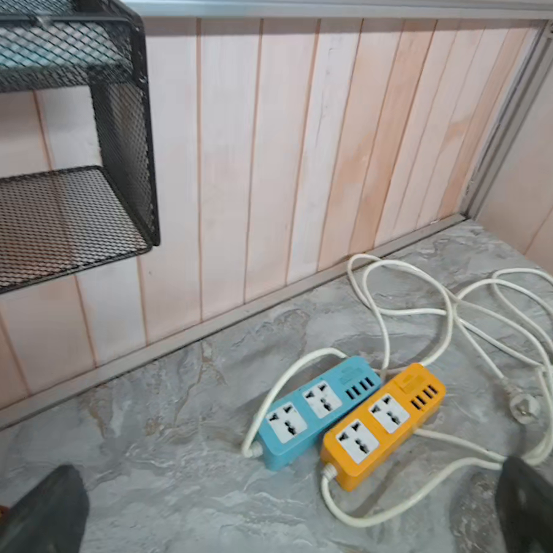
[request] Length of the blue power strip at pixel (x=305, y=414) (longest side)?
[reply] About 156 millimetres, I think.
